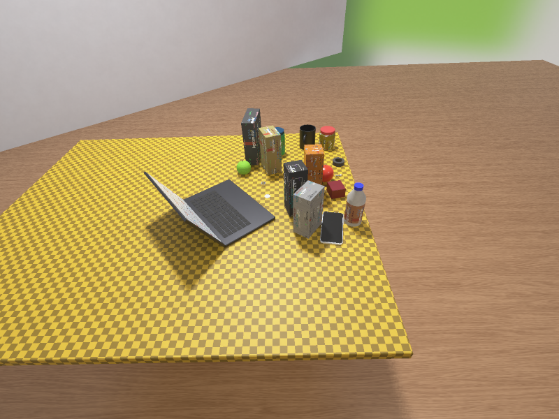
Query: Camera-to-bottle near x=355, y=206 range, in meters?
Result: 0.98
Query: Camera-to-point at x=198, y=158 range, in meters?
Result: 1.43
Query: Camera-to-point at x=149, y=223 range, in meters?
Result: 1.09
